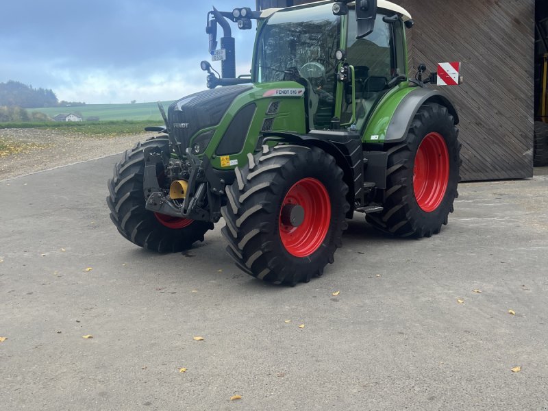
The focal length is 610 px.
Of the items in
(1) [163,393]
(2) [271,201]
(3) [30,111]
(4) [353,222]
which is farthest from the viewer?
(3) [30,111]

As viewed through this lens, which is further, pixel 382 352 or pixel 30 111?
pixel 30 111

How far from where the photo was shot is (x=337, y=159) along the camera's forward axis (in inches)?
236

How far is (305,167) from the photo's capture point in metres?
5.34

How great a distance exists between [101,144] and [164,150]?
1461 centimetres

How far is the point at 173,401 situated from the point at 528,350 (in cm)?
221

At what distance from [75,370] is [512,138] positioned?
32.8 ft

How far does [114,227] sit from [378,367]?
556cm

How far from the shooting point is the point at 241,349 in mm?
3975

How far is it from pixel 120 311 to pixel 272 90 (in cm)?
250

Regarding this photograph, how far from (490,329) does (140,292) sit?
2869 millimetres

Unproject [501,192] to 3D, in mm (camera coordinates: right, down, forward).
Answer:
(3784, -211, 10180)

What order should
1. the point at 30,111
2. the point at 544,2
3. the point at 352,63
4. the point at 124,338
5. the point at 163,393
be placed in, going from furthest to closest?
the point at 30,111 > the point at 544,2 > the point at 352,63 > the point at 124,338 > the point at 163,393

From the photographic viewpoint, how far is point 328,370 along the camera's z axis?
363 centimetres

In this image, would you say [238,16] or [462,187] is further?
[462,187]

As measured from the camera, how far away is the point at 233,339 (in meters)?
4.15

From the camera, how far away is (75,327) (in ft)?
14.7

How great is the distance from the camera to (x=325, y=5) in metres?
6.50

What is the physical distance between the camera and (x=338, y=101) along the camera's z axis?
6.45 m

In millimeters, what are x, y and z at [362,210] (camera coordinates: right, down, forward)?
(922, 53, 6371)

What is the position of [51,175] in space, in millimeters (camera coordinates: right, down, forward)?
(-4540, -621, 12477)

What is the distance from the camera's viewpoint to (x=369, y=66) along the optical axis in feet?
22.5

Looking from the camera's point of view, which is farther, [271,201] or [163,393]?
[271,201]
